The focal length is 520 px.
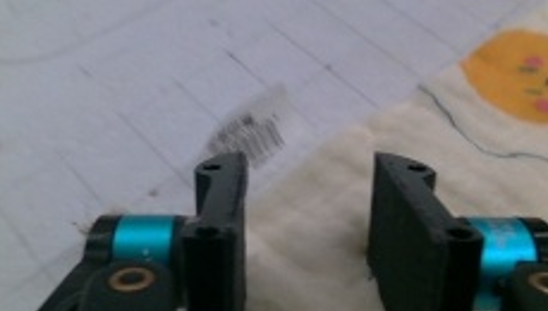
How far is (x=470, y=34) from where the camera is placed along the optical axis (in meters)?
0.180

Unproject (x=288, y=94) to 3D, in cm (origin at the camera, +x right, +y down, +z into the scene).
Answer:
(0.4, -1.8, 15.4)

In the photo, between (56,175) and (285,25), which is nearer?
(56,175)

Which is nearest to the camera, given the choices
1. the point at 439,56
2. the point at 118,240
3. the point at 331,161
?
the point at 118,240

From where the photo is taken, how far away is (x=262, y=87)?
15.4cm

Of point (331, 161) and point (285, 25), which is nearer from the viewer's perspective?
point (331, 161)

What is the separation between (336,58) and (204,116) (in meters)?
0.048

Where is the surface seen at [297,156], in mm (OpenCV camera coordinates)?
(6, 0, 136)

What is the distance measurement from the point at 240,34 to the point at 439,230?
0.110 meters

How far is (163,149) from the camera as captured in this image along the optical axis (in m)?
0.137

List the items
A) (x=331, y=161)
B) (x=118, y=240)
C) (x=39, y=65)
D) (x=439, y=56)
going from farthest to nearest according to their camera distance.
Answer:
(x=439, y=56), (x=39, y=65), (x=331, y=161), (x=118, y=240)

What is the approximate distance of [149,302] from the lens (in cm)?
6.4

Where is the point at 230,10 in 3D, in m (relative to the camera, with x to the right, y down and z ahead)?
(-0.014, -0.048, 0.173)

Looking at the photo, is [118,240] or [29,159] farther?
[29,159]

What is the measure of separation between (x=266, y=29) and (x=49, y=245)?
0.094 meters

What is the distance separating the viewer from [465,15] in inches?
7.31

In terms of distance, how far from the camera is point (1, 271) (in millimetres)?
113

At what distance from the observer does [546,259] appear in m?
0.078

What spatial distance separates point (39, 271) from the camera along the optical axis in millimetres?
114

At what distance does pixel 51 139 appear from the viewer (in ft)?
0.445

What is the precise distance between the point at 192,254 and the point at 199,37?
0.106 m

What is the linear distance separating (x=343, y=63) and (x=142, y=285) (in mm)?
114
